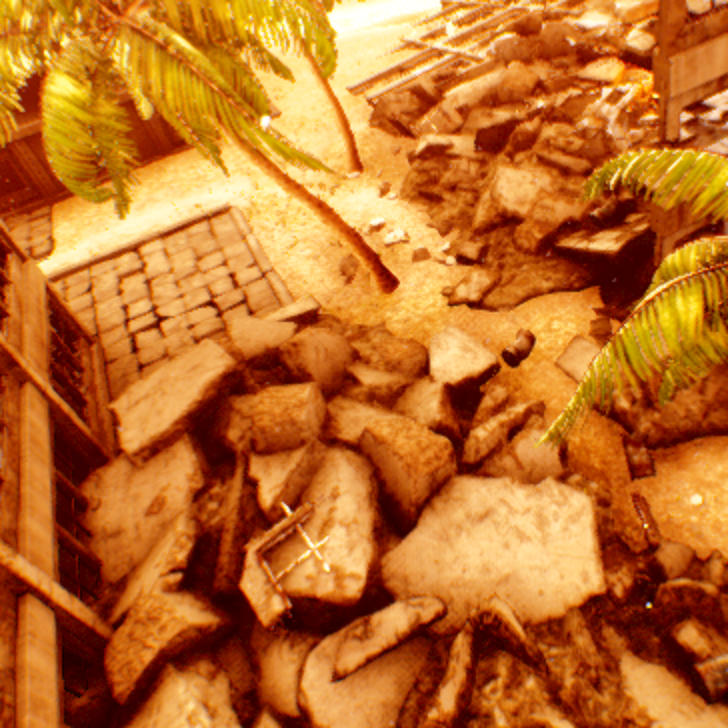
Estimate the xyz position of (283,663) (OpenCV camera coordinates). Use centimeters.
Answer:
(-111, 457, 1083)

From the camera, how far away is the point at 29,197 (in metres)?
29.8

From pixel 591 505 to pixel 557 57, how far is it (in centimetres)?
2096

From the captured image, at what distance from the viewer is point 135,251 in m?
24.0

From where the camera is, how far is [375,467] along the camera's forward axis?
12.6 meters

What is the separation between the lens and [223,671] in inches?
432

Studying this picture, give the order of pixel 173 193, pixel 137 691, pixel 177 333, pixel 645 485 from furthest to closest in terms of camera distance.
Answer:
1. pixel 173 193
2. pixel 177 333
3. pixel 645 485
4. pixel 137 691

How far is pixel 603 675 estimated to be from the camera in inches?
399

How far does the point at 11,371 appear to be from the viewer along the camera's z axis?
13.9 metres

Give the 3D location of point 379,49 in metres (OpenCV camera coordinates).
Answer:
(0.95, -17.60, 34.41)

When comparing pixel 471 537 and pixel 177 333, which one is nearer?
pixel 471 537

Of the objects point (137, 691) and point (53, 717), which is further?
point (137, 691)

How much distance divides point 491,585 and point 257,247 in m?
14.2

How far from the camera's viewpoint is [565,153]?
1848 cm

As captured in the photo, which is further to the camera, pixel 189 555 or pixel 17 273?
pixel 17 273

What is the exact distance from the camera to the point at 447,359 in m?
15.0

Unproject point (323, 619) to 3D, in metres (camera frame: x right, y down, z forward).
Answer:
(-0.54, 4.10, 11.23)

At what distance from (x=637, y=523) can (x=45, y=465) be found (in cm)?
1122

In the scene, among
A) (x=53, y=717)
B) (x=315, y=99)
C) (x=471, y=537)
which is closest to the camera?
(x=53, y=717)

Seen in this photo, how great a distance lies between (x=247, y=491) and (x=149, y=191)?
19506 millimetres

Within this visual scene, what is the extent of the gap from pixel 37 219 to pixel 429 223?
18.3m

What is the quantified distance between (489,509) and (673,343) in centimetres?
647

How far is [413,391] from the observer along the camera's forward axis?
49.7 feet
